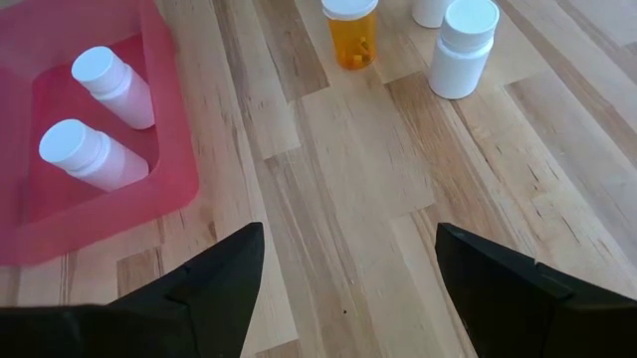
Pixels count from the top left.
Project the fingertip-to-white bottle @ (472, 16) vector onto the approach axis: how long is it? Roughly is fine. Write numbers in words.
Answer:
Fifteen centimetres.
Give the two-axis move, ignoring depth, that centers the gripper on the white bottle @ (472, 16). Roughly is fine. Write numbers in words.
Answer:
Right: nine centimetres, up: eight centimetres.
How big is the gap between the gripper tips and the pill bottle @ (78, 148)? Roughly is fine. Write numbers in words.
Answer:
Twenty-two centimetres.
